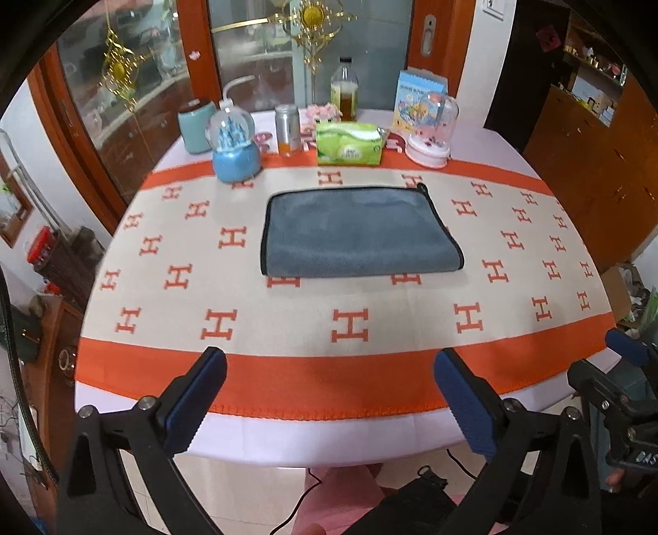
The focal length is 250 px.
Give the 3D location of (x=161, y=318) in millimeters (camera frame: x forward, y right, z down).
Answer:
(316, -248, 59)

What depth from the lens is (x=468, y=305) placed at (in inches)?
13.12

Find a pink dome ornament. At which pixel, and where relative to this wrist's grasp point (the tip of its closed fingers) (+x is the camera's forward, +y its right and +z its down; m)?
[431, 132], offset (0.325, 0.228, -0.357)

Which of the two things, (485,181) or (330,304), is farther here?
(485,181)

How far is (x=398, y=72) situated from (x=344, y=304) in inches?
31.35

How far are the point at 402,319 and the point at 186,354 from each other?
294mm

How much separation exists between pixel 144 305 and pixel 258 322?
0.204 meters

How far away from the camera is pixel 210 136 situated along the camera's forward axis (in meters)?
0.378

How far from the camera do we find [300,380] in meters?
0.283

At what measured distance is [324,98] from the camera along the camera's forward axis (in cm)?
70.6

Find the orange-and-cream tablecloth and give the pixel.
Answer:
[349,325]

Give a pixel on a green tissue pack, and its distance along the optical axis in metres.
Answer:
[349,143], 0.452 metres

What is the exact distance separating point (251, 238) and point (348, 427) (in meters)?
0.309

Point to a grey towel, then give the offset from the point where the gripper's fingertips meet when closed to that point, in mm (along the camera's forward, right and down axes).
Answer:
[357,232], offset (255, 47, -106)

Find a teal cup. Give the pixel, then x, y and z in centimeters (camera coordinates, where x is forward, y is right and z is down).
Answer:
[196,125], at (47.6, -32.1, -37.5)

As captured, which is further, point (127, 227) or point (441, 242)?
point (127, 227)

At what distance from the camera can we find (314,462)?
0.233 metres

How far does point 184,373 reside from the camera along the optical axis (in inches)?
10.96

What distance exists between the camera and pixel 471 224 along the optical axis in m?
0.421

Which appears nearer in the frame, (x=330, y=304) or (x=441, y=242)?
(x=330, y=304)

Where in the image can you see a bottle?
(345, 89)

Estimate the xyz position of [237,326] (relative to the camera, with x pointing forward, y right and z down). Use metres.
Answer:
(0.316, -0.118, 0.063)

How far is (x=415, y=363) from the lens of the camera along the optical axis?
0.959 feet
